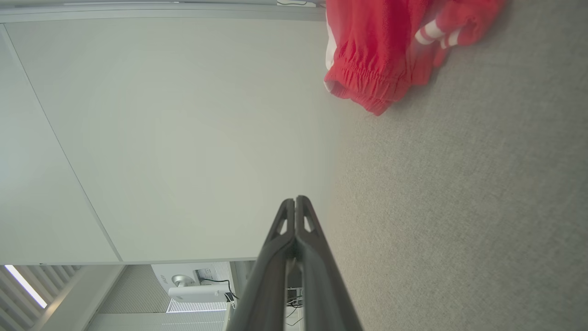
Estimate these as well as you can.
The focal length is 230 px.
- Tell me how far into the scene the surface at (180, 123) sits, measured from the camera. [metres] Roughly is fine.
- 0.69 m
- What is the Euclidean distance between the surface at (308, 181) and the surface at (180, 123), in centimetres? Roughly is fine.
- 47 cm
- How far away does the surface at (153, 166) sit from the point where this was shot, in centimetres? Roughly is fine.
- 75 cm
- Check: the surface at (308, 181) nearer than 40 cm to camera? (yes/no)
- No
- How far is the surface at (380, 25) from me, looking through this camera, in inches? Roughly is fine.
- 6 in
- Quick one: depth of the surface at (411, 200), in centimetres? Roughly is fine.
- 20 cm
